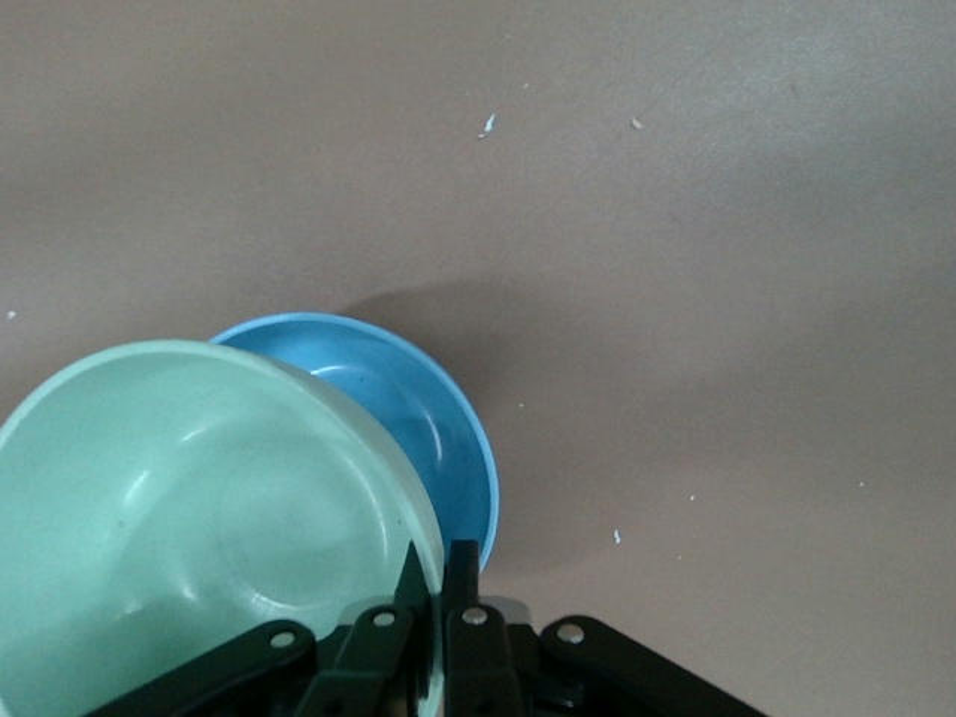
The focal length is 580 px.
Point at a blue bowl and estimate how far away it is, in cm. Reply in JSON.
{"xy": [390, 377], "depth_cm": 23.2}
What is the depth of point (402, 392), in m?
0.23
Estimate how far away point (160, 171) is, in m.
0.24
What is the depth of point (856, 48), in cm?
21.1
